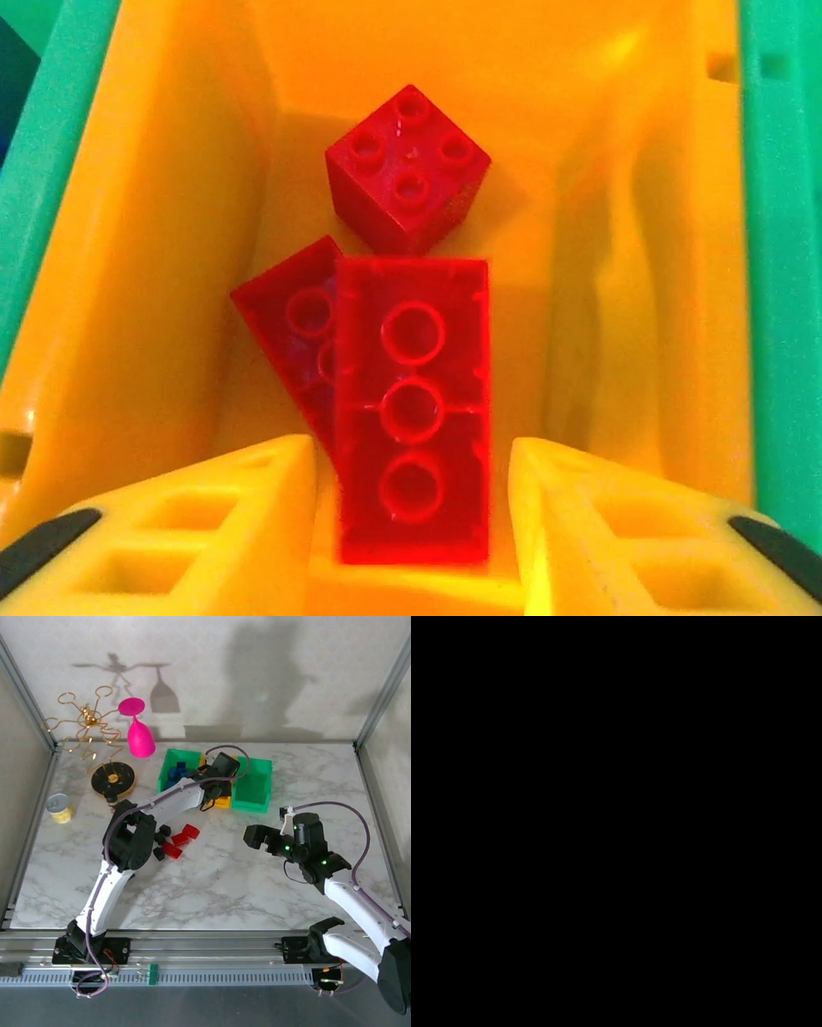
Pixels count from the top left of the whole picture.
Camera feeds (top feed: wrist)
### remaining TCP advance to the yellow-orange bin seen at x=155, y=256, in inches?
0.8 in.

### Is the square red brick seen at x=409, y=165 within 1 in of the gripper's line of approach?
No.

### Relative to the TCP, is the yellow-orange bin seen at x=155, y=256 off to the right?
No.

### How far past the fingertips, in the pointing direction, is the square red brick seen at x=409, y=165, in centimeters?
6.1 cm.

